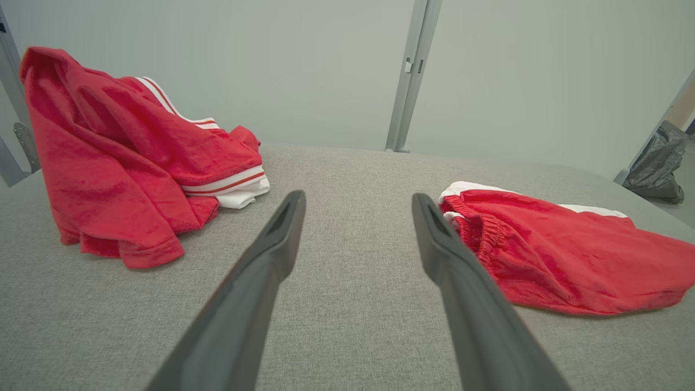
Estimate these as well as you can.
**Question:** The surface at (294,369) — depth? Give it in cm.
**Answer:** 17.3cm.

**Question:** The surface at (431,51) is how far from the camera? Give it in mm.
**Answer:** 679mm.

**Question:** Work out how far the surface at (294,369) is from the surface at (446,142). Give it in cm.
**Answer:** 78.2cm.

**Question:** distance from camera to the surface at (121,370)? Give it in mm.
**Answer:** 157mm.

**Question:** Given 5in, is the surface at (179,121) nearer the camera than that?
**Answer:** No.

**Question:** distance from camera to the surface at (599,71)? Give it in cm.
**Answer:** 74.6cm.

